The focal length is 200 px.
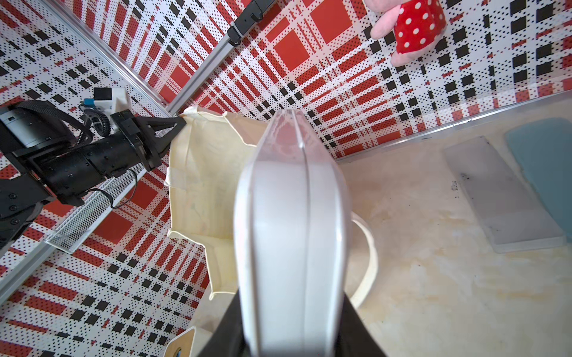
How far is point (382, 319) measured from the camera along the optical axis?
334 millimetres

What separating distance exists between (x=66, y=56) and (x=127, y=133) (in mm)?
565

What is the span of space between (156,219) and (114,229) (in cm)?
11.1

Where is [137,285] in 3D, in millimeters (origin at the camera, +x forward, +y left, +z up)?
(615, 463, -316)

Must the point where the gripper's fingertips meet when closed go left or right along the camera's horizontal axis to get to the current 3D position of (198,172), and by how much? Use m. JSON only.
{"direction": "left", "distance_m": 0.184}

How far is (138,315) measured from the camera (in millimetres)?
604

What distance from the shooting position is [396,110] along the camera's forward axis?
54.7 cm

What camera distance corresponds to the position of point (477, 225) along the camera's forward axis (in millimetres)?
336

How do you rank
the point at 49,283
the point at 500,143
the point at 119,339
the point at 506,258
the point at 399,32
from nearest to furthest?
the point at 506,258 < the point at 399,32 < the point at 500,143 < the point at 49,283 < the point at 119,339

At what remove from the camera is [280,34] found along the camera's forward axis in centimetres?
48.5

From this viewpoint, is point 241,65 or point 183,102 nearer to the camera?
point 241,65

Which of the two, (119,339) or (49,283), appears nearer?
(49,283)

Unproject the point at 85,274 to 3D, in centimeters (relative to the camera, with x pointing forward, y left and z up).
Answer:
(53.9, 54.5, -24.9)

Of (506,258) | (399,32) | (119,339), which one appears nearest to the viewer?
(506,258)

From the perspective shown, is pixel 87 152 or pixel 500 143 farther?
pixel 500 143

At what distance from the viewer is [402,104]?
531 millimetres

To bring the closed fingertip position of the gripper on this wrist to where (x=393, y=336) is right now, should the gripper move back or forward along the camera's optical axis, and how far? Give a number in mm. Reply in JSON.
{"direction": "forward", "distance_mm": 216}

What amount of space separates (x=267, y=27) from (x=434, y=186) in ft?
1.657

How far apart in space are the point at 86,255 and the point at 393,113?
0.918 metres

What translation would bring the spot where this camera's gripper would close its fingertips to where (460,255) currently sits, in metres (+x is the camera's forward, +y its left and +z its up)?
(0.229, -0.278, -0.071)

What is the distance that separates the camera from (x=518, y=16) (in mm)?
357

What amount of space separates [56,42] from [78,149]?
56.0 centimetres

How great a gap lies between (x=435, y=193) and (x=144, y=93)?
3.102 ft

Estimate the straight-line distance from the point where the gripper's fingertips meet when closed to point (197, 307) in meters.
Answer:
0.729

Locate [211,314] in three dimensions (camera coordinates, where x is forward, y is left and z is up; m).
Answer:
(0.599, 0.230, -0.389)

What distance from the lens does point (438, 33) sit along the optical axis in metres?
0.327

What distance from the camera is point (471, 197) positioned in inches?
13.36
